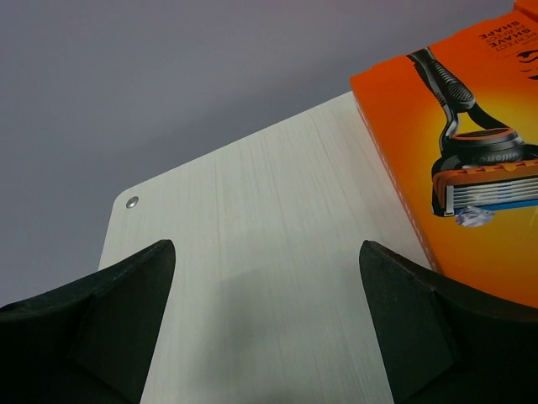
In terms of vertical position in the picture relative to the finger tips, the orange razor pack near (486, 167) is further up.
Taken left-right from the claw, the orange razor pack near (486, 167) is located 9.5 cm to the right.
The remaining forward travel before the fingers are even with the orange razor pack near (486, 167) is 1.7 cm.
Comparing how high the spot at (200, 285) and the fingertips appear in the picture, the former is lower.
